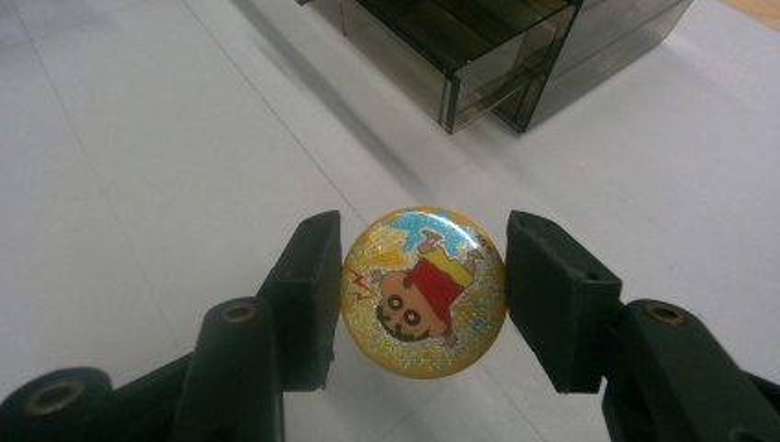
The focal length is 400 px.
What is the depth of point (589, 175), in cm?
20.0
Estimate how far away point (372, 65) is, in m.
0.237
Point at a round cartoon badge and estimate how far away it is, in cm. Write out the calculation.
Position in the image: (424, 308)
Endpoints: (423, 207), (423, 378)
Span in pixels = 378 - 207 = 171 px
Physical span ~ 3.7 cm
Depth = focal length * physical span / span in pixels = 400 * 3.7 / 171 = 8.7 cm
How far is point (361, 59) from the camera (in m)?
0.240
